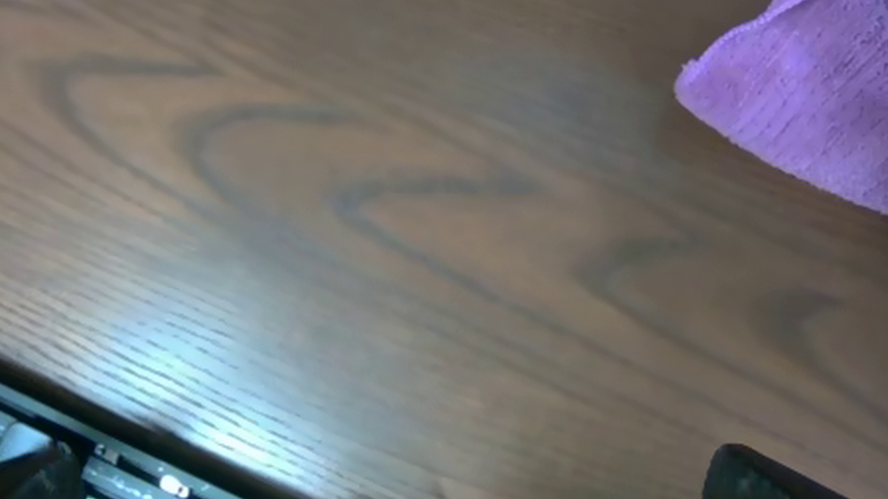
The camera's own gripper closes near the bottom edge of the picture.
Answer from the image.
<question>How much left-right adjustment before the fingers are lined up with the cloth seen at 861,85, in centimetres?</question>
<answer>20.6 right</answer>
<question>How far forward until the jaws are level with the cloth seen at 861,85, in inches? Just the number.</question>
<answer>8.4</answer>
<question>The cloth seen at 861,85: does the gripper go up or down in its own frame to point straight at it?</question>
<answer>up</answer>
